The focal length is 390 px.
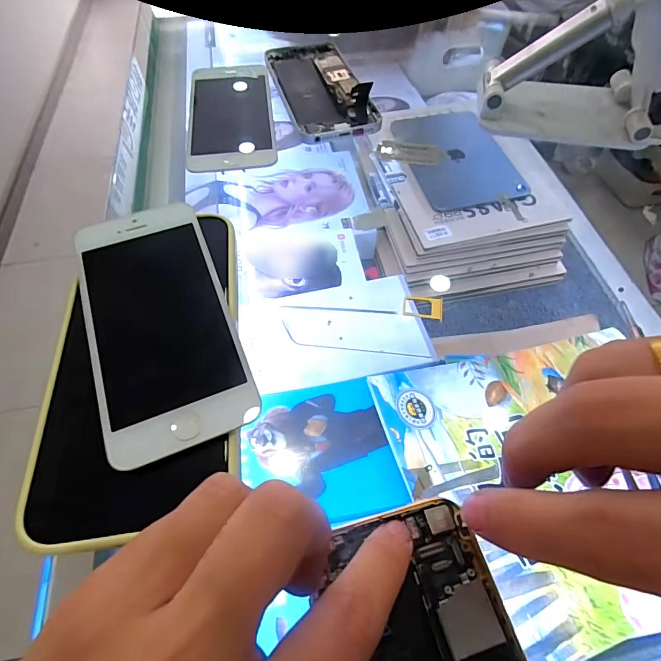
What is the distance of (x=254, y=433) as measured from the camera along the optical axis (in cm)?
28.8

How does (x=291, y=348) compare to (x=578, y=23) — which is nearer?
(x=578, y=23)

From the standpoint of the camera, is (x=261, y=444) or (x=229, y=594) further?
(x=261, y=444)

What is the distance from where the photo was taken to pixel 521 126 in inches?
10.22

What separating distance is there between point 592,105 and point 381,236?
30.5 centimetres

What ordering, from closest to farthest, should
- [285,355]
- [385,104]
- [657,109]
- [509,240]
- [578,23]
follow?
1. [578,23]
2. [285,355]
3. [509,240]
4. [385,104]
5. [657,109]

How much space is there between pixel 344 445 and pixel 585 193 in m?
1.869

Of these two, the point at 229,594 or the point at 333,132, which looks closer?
the point at 229,594

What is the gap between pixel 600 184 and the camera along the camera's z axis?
5.286 ft

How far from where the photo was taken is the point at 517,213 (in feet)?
1.611

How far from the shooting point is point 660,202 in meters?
1.497

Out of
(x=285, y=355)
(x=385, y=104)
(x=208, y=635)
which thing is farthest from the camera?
(x=385, y=104)

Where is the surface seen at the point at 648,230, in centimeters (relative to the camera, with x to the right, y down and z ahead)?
(122.9, -38.6, 152.5)

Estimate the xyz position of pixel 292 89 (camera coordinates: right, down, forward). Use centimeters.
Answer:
(-2.8, -17.6, 28.9)

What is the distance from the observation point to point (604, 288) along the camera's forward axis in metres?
0.538

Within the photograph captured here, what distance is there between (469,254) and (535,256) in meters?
0.104

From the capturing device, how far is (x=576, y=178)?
1.657 metres

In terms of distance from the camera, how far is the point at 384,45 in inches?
28.87

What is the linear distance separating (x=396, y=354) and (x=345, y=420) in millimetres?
88

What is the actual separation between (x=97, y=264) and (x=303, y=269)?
307 millimetres

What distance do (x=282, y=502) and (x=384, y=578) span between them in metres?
0.041

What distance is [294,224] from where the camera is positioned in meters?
0.531

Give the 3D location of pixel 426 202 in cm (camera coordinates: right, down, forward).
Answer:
(12.2, -16.3, 50.2)
